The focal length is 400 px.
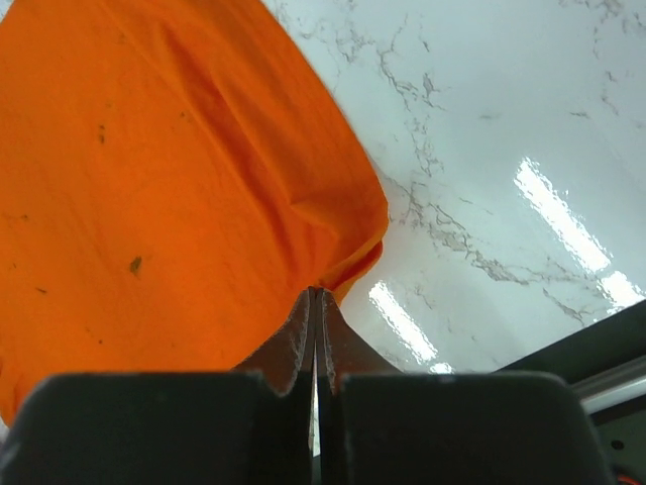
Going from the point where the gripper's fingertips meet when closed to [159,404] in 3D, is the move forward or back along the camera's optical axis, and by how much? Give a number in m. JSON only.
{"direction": "back", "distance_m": 0.117}

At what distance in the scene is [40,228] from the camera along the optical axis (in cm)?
39.7

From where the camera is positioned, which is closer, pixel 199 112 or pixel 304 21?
pixel 304 21

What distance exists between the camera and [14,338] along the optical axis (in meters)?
0.462

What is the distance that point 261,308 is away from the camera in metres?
0.317

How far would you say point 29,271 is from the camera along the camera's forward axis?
0.420 m

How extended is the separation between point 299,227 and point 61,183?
0.252 m

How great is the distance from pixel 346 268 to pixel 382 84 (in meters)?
0.121

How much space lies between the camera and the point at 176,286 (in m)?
0.346

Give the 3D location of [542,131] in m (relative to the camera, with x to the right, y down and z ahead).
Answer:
(0.123, -0.062, 0.218)

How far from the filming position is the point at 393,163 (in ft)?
0.830

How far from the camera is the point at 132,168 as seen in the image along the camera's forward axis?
33.5 centimetres

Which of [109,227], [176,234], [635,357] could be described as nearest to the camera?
[635,357]

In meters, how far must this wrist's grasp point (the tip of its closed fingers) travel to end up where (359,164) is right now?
0.135

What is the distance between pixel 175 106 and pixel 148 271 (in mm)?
147

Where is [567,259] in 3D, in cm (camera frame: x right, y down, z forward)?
(14.4, 0.9, 22.8)

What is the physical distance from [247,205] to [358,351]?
0.226 meters

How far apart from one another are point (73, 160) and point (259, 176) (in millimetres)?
198

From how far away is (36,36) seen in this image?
34.5cm

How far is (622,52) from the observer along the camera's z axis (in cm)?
19.7

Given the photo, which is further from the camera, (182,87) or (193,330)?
(193,330)

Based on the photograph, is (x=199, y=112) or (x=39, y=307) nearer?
(x=199, y=112)

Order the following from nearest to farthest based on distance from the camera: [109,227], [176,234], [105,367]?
1. [176,234]
2. [109,227]
3. [105,367]

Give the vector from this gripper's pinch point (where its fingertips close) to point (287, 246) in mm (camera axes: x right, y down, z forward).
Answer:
(-23, -19, 145)

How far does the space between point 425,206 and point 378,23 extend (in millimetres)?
115

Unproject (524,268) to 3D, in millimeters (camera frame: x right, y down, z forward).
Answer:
(123, 15, 238)

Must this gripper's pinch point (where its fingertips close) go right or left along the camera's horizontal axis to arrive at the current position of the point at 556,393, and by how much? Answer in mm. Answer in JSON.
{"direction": "right", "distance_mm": 22}
